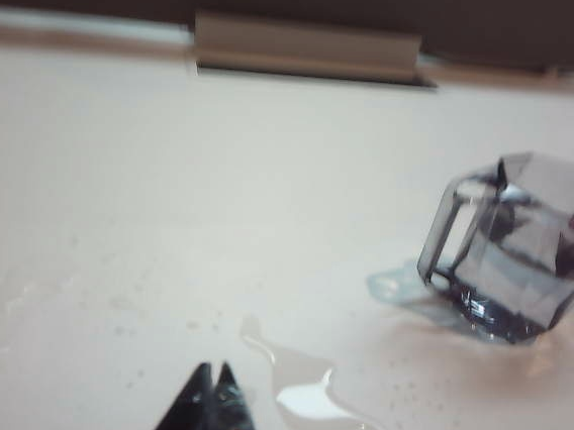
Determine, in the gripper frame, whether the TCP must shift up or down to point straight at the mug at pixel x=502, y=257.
down
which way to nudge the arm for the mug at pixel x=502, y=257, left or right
right
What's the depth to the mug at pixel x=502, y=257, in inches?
10.6in
